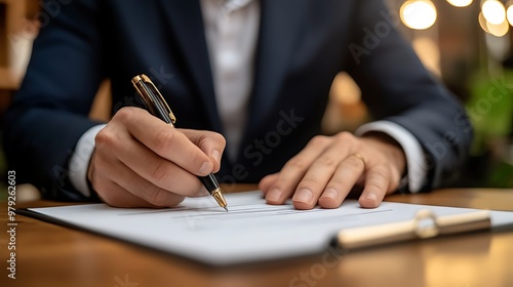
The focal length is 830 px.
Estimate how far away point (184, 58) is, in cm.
99.5
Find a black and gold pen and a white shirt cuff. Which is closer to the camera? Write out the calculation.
Black and gold pen: at (170, 119), depth: about 66.9 cm
White shirt cuff: at (83, 160), depth: about 75.6 cm
Depths: 66.9 < 75.6
Closer to the camera: black and gold pen
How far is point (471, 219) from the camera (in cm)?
55.8
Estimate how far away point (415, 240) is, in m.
0.532
